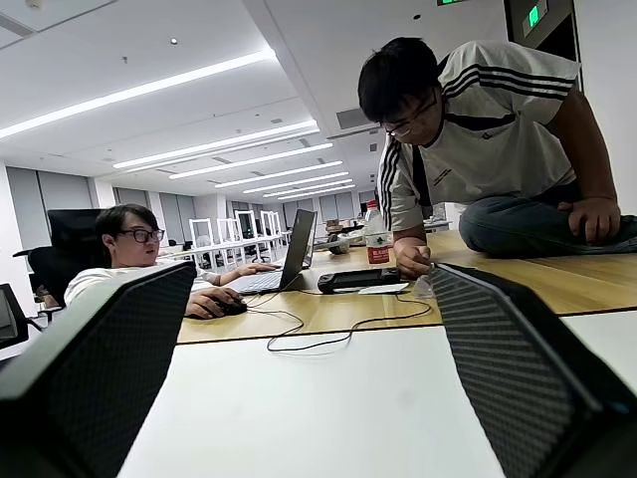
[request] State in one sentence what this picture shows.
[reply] Two people are in a brightly lit office, one sitting at a laptop and the other leaning down on a wooden tabletop, with two dark gripper jaws in the foreground.
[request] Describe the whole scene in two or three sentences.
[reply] A large indoor office with long ceiling lights stretches into the background, where white frames and tables can be seen. On the left, a person in glasses uses a laptop and a mouse, while on the right a person in a white shirt with black stripes leans over a wooden tabletop. Two dark textured gripper jaws reach in from the lower corners above a white surface.
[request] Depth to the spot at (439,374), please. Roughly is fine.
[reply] The spot at (439,374) sits about 0.31m away.
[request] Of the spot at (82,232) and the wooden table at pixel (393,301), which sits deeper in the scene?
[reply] The spot at (82,232) is the more distant one.
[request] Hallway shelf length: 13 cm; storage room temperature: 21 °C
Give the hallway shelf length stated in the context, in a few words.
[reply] 13 cm
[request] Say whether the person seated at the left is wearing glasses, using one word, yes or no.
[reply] Yes
